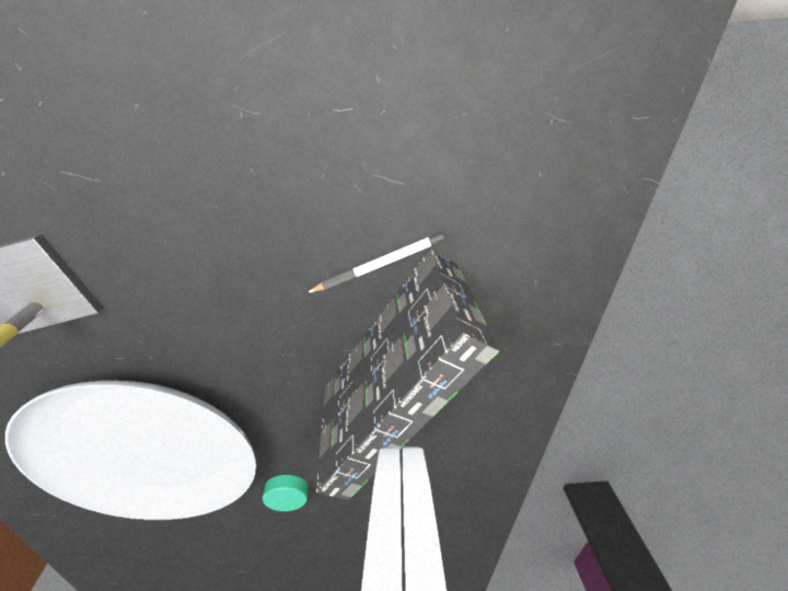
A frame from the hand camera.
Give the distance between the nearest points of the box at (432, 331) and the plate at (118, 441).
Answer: 10 centimetres
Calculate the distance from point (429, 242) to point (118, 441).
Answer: 44 centimetres
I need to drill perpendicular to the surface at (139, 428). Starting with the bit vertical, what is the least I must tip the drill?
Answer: 0 degrees
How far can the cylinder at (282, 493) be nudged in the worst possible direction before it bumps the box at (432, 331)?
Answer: 18 centimetres
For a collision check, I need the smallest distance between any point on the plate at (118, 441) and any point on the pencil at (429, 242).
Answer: 17 centimetres
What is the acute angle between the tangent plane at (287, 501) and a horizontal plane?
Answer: 0 degrees
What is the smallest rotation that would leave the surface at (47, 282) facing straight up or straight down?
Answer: 0 degrees
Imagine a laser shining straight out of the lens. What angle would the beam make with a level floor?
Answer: 56 degrees
